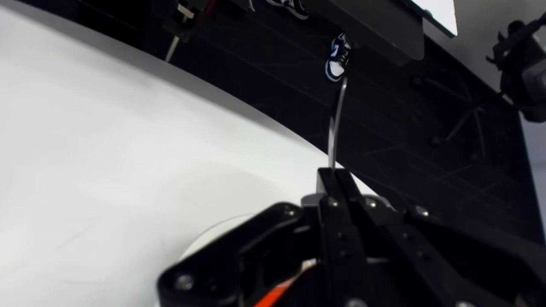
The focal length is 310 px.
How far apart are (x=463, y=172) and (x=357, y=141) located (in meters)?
0.956

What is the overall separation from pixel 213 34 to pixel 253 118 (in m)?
1.039

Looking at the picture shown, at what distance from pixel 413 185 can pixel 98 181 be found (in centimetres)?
171.6

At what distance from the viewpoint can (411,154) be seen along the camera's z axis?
178.2 centimetres

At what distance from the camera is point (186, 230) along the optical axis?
283mm

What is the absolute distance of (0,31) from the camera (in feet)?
0.820

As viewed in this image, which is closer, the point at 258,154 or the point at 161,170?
the point at 161,170

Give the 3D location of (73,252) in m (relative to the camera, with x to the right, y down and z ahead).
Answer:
(-0.151, 0.074, 0.235)

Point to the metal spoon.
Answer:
(334, 137)

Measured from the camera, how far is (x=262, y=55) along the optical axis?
1.376m

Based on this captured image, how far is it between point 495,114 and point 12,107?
3.087 metres

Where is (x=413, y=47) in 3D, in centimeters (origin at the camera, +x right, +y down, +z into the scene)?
(13.1, -10.0, 29.5)

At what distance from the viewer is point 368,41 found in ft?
0.900

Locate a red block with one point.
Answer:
(277,294)

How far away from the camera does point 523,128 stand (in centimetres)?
268.9

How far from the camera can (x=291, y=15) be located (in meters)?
1.528

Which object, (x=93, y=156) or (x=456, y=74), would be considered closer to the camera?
(x=93, y=156)

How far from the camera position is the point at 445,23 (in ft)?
1.095

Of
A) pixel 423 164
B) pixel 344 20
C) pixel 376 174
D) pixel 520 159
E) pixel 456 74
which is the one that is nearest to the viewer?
pixel 344 20
